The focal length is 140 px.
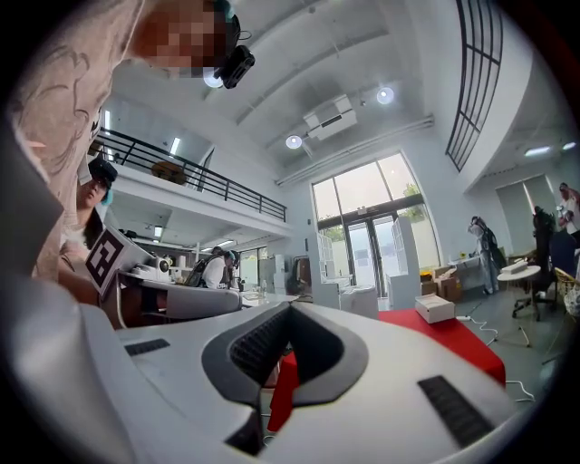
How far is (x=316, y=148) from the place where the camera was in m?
4.289

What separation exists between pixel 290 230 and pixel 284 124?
133.71 inches

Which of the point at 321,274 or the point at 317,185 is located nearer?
the point at 321,274

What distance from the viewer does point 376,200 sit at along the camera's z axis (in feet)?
11.214

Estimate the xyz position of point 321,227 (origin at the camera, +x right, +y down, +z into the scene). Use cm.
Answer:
(97.4, -7.2, 420.8)

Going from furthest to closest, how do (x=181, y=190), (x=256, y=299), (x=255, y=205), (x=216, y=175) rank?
(x=255, y=205), (x=216, y=175), (x=181, y=190), (x=256, y=299)

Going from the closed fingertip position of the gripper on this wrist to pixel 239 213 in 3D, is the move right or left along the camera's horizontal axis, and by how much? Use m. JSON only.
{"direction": "left", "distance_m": 1.193}

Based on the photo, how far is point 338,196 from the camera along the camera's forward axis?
4153mm

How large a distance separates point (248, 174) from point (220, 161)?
921 millimetres

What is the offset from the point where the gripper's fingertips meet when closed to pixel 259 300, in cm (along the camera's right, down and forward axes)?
(-33.1, 72.6, 128.8)

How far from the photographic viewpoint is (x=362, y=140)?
3.365 meters

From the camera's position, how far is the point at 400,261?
243.0 cm

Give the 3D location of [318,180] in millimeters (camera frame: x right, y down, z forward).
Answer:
(981, -1714, 4516)

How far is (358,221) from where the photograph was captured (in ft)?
12.016

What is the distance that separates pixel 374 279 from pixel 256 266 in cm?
414.9

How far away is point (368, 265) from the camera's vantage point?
3.286 meters

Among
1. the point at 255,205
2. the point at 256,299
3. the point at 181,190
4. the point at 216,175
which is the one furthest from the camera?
the point at 255,205

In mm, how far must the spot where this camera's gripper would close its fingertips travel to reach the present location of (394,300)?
2820

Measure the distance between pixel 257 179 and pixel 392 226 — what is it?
398.4cm

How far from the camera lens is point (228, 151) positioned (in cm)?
347.1

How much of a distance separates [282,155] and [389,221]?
162.67 inches

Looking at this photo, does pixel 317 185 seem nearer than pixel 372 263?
No

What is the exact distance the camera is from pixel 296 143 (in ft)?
11.202

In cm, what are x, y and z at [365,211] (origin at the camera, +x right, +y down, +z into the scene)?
(211.9, -52.3, 352.9)

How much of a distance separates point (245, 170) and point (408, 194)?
465.8cm

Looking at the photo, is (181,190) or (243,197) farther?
(243,197)

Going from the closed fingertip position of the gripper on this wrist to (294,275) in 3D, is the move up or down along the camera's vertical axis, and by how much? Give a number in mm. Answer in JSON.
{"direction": "down", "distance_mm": 1242}
